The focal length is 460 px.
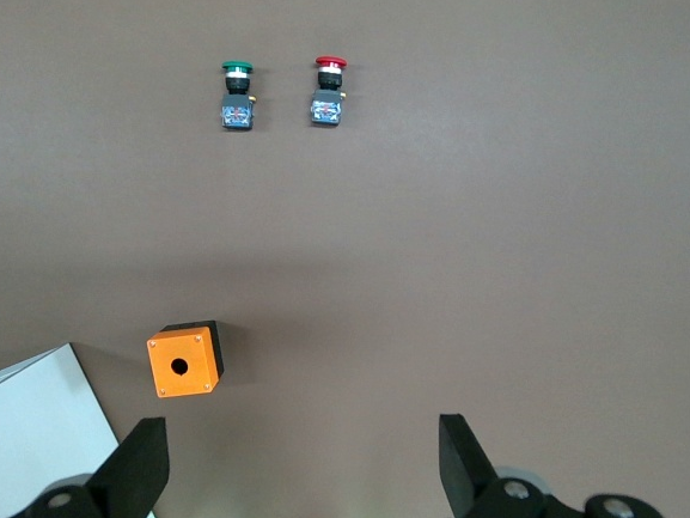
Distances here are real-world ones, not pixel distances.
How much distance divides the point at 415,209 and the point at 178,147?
32.3 cm

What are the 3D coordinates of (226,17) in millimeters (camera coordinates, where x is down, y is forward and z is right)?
(-306, 577, -150)

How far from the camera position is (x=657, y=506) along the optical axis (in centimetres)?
67.6

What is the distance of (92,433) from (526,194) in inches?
26.23

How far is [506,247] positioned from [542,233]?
49 millimetres

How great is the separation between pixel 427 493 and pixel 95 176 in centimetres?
64.9

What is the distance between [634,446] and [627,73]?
1.666 feet

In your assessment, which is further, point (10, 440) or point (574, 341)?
point (574, 341)

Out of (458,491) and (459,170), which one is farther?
(459,170)

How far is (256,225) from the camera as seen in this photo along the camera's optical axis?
0.619 m

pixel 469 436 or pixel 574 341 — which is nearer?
pixel 469 436

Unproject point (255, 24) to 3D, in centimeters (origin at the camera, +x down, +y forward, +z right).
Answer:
(-29.7, 57.8, -11.4)

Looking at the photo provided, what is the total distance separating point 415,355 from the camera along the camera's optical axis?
0.645 meters

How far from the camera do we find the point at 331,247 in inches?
24.50

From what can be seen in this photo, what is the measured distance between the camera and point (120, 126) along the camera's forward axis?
1.970 ft

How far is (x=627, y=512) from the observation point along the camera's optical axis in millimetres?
95

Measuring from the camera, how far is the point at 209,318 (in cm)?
64.1

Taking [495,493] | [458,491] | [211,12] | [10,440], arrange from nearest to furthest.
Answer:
[495,493] < [458,491] < [10,440] < [211,12]

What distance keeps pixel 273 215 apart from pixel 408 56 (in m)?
0.267

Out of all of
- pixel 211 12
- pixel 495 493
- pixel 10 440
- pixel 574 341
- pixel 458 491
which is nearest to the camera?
pixel 495 493

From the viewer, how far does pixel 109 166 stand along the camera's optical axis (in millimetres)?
609

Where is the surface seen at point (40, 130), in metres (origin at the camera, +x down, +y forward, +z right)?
(-0.171, 0.601, -0.407)

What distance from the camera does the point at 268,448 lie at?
0.673m
